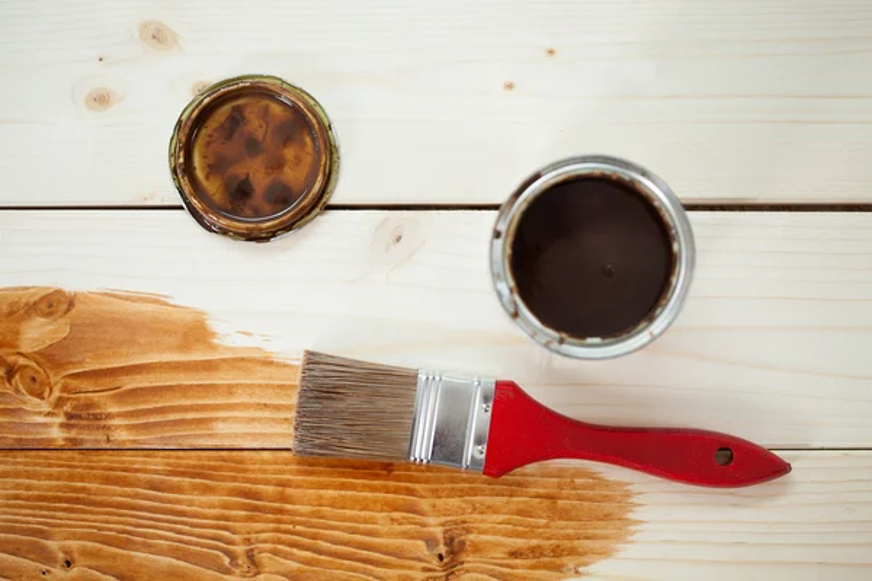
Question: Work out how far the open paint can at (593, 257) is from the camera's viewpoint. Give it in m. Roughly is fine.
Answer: Roughly 0.50 m.

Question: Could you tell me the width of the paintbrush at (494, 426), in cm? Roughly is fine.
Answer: Roughly 4 cm.

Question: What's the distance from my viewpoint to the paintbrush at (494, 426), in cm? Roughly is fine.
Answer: Roughly 54 cm.

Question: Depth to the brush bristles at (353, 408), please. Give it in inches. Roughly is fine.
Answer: Roughly 22 in.

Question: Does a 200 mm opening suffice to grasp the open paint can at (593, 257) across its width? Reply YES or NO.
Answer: YES.

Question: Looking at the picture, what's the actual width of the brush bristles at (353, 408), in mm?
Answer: Roughly 43 mm.

